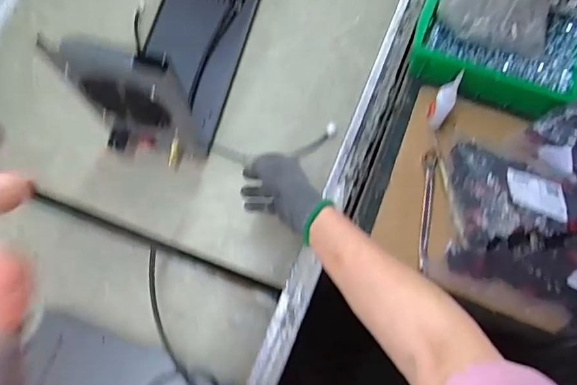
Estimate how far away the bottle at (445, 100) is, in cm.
64.0
